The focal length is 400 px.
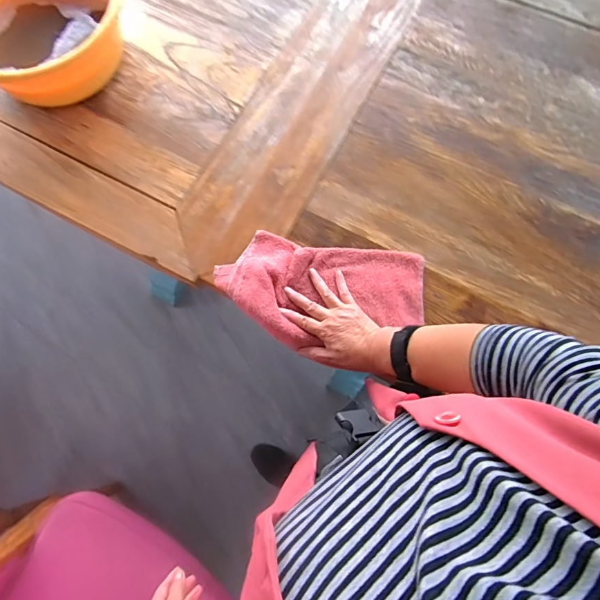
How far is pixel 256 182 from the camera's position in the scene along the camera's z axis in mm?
792

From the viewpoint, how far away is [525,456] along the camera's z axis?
0.257 metres

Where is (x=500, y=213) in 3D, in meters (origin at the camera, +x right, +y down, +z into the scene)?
(0.386, -0.167, 0.807)

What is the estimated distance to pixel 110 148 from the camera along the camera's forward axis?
79.6 cm

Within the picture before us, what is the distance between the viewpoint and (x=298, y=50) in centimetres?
91.0

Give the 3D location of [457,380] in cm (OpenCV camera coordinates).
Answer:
(18.5, 9.6, 48.7)

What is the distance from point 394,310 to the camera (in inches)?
27.92

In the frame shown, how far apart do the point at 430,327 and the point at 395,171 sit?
1.320ft

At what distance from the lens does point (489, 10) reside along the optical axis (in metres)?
1.004

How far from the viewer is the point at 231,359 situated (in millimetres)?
1555

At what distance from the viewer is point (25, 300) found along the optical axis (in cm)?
155.3

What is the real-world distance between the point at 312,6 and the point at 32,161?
722 millimetres

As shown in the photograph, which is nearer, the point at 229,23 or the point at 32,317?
the point at 229,23

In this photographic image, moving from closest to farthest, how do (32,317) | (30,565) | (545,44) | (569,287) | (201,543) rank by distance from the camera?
(569,287) < (30,565) < (545,44) < (201,543) < (32,317)

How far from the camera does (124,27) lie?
0.889 m

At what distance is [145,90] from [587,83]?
1.003 metres

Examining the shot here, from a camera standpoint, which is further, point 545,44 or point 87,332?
point 87,332

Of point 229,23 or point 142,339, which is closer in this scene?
point 229,23

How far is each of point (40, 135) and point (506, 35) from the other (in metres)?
1.068

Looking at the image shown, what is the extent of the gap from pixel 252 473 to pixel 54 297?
1058mm

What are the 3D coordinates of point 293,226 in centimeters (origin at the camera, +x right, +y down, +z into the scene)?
(-1.5, -13.9, 75.9)

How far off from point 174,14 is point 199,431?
1.295 metres

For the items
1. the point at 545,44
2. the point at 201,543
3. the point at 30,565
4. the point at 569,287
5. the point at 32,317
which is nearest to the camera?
the point at 569,287
